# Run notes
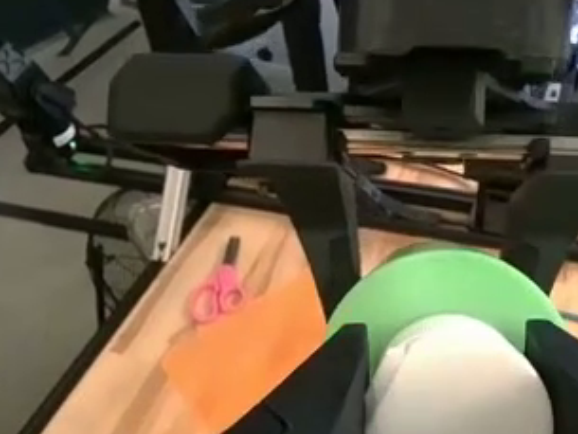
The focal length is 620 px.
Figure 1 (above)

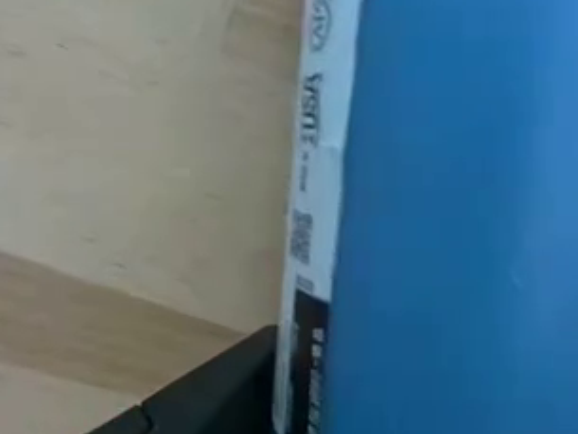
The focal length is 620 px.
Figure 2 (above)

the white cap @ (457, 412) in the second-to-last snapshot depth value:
8.2 centimetres
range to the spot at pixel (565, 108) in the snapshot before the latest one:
17.9 centimetres
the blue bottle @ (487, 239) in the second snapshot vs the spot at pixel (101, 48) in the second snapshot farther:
the spot at pixel (101, 48) in the second snapshot
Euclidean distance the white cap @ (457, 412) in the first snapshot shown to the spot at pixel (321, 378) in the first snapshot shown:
2.0 centimetres
